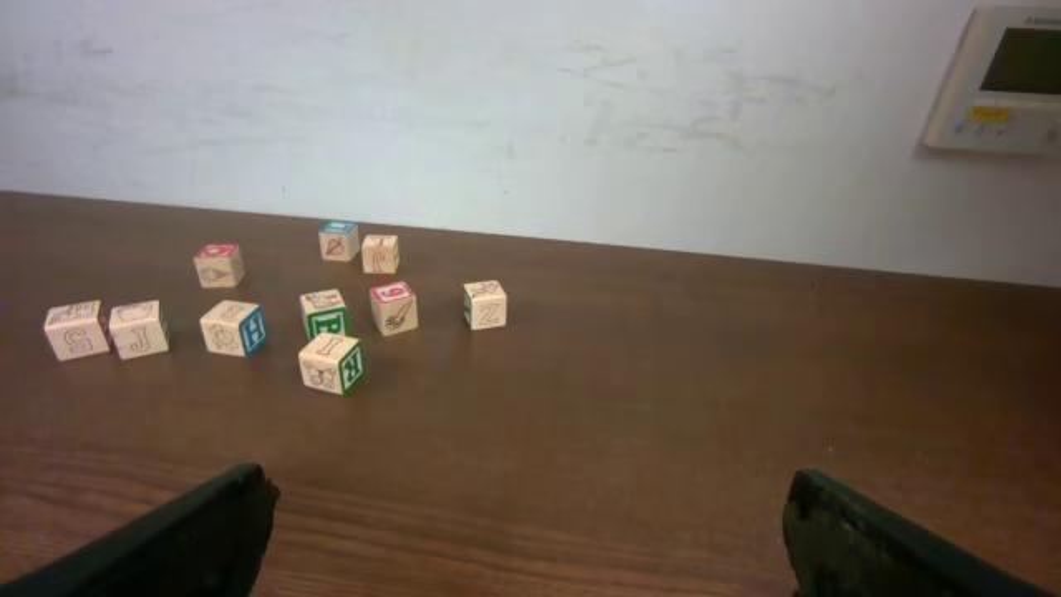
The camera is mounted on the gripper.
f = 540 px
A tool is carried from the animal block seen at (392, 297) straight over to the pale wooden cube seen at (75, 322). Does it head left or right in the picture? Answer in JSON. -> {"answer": "left"}
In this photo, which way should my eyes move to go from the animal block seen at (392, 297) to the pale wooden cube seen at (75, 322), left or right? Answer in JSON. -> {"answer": "left"}
